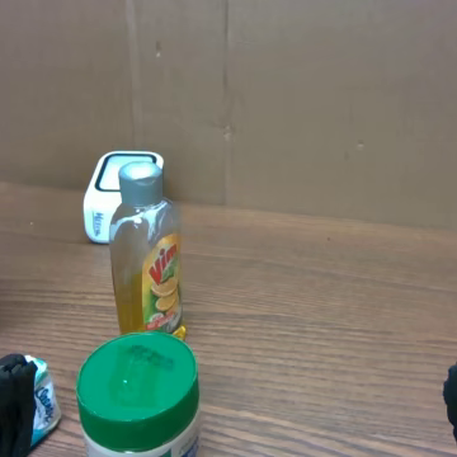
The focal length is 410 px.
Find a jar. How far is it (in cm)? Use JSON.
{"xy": [136, 385], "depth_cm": 21.5}
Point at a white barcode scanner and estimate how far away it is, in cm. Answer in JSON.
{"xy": [103, 196], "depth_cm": 51.3}
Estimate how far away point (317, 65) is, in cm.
54.7
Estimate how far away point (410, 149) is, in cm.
56.7
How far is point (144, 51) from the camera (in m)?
0.585
